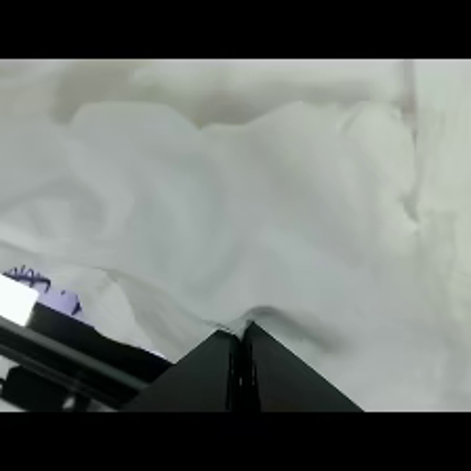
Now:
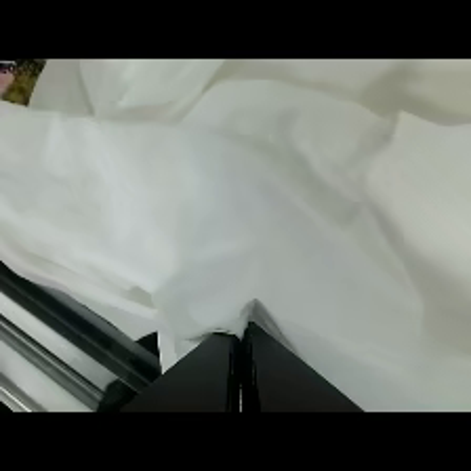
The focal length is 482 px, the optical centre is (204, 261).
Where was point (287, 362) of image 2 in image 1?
on the gripper
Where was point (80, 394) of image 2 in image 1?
out of view
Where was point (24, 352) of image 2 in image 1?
out of view
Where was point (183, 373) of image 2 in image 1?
on the gripper
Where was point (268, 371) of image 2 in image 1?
on the gripper
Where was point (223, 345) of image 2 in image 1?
on the gripper
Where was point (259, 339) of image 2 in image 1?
on the gripper
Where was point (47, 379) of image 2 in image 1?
out of view
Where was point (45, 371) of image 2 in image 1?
out of view
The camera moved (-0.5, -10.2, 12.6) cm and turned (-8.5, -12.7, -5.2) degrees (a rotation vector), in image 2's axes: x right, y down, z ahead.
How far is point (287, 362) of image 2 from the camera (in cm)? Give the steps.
Same point in image 1: it moves with the camera, so can't triangulate
Estimated depth ≈ 13.2 cm
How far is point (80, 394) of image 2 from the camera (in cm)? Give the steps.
Same point in image 1: out of view, so can't triangulate
Estimated depth ≈ 46.6 cm
